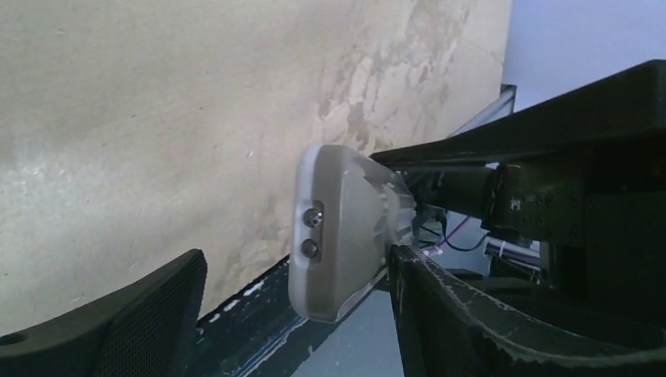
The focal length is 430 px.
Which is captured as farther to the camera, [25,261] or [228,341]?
[228,341]

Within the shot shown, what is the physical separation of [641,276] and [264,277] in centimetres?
24.2

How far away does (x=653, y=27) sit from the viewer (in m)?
0.57

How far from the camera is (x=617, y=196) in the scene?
146mm

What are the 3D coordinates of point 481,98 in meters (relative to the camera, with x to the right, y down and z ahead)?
(0.216, -0.131, 0.620)

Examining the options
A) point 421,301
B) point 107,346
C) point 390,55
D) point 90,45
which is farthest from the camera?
point 390,55

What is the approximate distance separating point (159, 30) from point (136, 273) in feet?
0.42

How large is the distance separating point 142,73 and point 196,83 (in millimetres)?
32

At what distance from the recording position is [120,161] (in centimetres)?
20.7

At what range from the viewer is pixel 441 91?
49.9cm

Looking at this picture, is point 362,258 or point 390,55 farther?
point 390,55

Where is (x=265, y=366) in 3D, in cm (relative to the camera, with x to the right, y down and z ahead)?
(-5.4, 14.1, 33.9)

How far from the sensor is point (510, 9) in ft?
2.06

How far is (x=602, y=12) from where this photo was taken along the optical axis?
23.57 inches

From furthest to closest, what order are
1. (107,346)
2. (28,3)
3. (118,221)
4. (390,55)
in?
(390,55) > (118,221) > (28,3) > (107,346)

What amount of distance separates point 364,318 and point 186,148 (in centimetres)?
30.7

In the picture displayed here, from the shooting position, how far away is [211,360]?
294mm

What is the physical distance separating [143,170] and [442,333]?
0.576 ft

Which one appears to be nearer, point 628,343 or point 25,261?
point 628,343

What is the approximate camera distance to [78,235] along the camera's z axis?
200mm

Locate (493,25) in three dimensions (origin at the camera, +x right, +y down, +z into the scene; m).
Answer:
(0.221, -0.224, 0.583)

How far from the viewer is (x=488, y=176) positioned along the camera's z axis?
47.4cm

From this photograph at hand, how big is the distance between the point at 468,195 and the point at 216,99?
33.1cm
